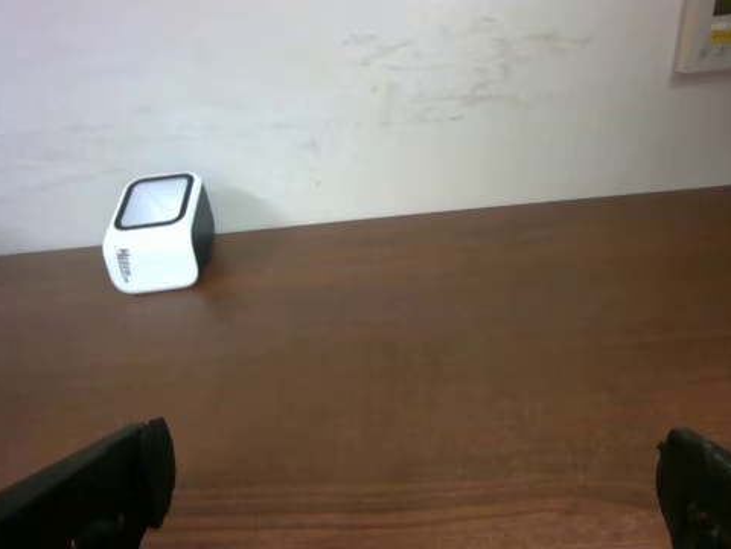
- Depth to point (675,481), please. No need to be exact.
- About 0.08 metres from the camera.
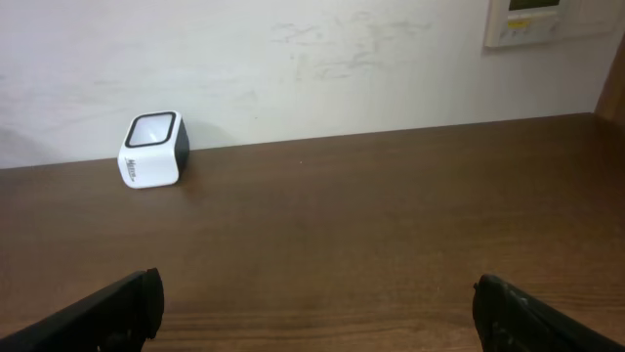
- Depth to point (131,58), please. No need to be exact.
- About 0.55 metres from the camera.
